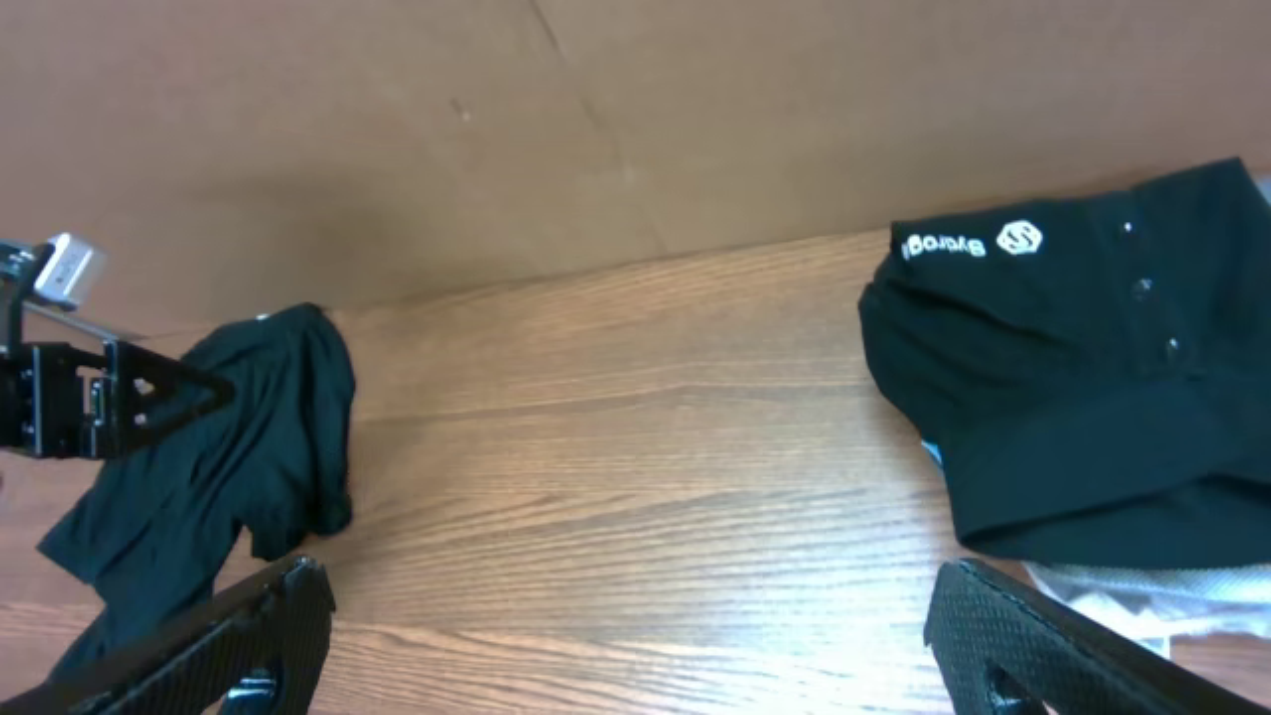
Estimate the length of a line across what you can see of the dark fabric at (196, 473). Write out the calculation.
Actual size ≈ 41.3 cm
Opposite edges: (46, 555), (351, 390)
Apparent size = √((351 − 46)² + (555 − 390)²) = 347 px
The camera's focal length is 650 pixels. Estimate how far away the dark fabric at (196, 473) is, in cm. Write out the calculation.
Depth = focal length × actual size ÷ apparent size = 650 × 41.3 ÷ 347 = 77.4 cm
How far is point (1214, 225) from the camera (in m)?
0.37
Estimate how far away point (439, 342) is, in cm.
74.3
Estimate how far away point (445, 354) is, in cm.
73.0
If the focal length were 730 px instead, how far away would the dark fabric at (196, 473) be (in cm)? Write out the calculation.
Depth = focal length × actual size ÷ apparent size = 730 × 41.3 ÷ 347 = 86.9 cm
